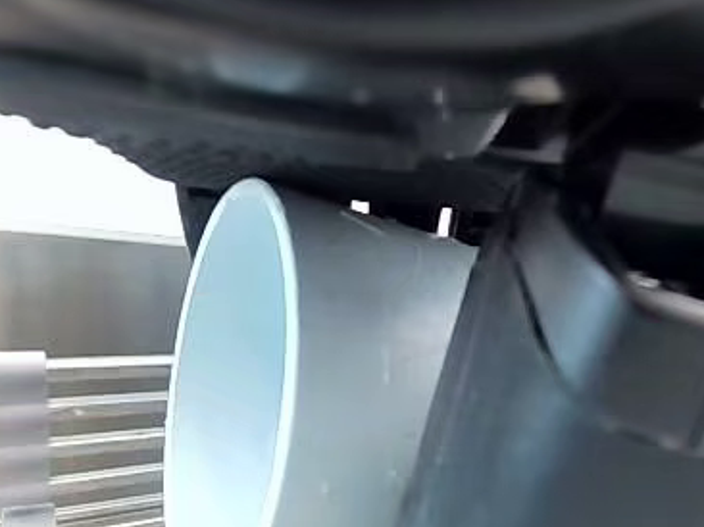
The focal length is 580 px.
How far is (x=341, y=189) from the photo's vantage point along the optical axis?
0.289 feet

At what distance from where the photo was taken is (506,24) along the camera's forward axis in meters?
0.048

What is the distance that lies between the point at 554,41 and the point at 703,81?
0.047ft

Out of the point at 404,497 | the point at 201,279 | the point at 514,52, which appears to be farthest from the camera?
the point at 201,279

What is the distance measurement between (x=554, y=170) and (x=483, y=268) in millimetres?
12

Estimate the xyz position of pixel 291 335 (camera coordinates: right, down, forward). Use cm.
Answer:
(-0.7, 0.9, 7.3)

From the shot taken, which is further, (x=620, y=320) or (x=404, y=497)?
(x=404, y=497)

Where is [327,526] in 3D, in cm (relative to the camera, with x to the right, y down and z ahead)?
(-0.3, 3.4, 7.3)

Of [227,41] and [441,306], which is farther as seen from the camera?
[441,306]

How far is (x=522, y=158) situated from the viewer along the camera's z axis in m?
0.063

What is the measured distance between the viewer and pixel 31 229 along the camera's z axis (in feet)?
1.069

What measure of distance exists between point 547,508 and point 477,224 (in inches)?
2.01

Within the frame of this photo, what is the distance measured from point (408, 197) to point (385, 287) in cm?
1.4

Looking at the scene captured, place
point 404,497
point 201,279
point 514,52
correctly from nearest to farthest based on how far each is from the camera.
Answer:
point 514,52 → point 404,497 → point 201,279

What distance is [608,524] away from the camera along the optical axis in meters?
0.056

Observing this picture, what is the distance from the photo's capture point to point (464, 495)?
0.202 ft

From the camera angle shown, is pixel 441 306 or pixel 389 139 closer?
pixel 389 139

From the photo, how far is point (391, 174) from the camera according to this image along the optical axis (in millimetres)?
79

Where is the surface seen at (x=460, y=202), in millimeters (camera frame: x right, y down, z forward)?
(16, -9, 85)

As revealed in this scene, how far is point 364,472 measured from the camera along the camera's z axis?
0.240 feet

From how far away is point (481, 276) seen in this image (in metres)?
0.063
